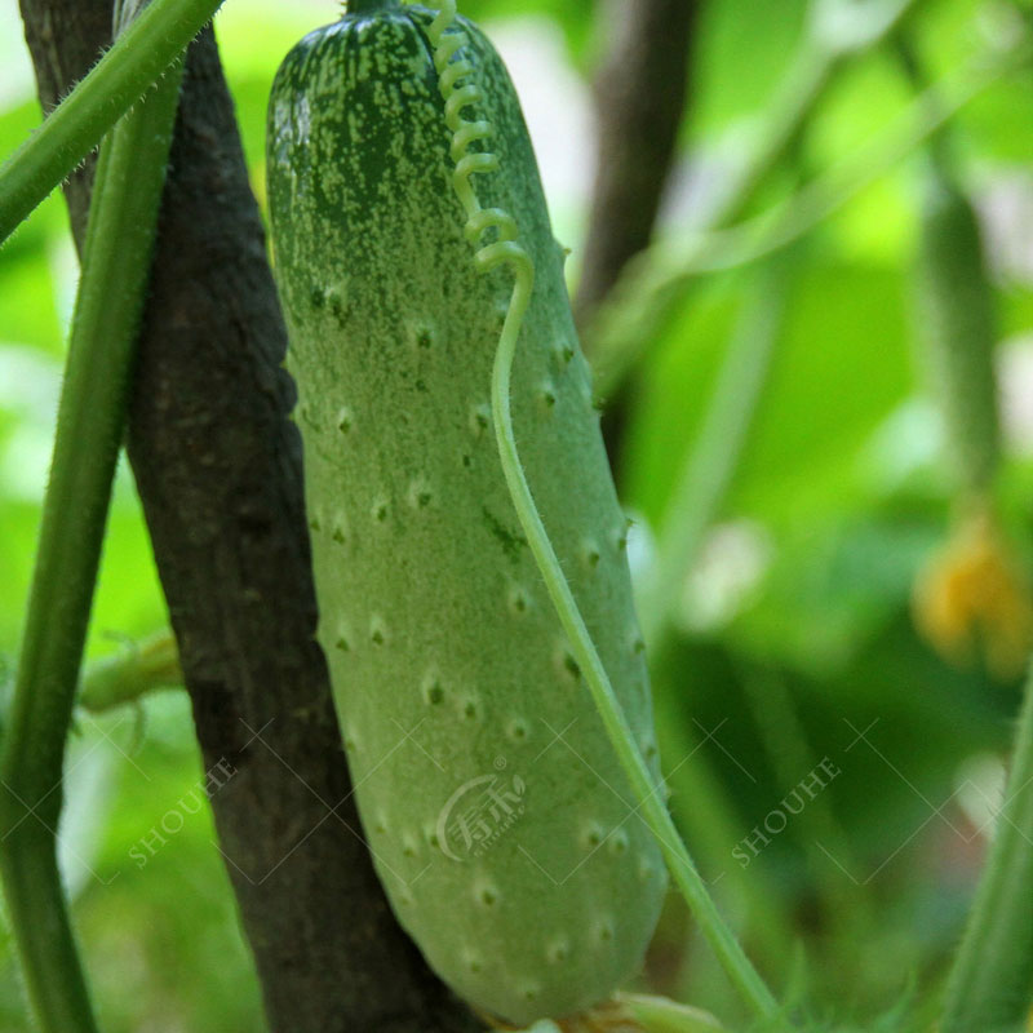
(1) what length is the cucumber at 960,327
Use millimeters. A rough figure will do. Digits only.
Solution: 75
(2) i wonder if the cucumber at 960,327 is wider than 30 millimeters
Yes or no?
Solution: no
